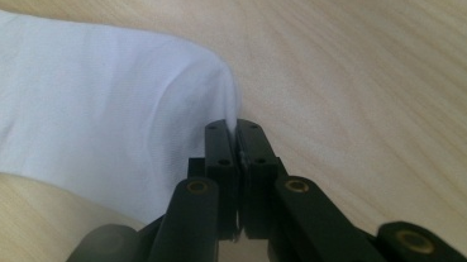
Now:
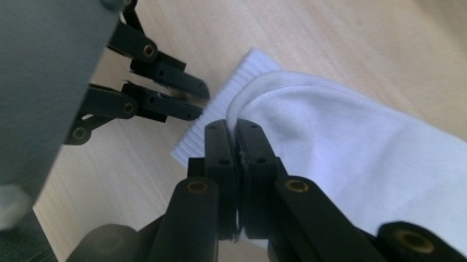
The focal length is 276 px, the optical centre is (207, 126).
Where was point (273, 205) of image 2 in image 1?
on the gripper
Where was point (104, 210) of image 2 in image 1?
out of view
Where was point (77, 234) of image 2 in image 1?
out of view
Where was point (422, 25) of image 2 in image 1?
out of view
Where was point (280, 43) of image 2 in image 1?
out of view
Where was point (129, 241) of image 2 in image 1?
on the gripper
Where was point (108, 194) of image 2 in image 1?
out of view
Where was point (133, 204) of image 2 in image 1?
out of view
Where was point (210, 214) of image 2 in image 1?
on the gripper
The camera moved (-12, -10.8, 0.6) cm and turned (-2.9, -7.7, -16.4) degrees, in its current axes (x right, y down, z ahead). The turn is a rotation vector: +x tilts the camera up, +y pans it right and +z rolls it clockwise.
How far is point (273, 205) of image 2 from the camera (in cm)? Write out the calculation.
Same point in image 1: it moves with the camera, so can't triangulate
Depth ≈ 8.8 cm
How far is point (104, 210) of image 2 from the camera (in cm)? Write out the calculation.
Same point in image 1: out of view, so can't triangulate
Depth ≈ 17.6 cm
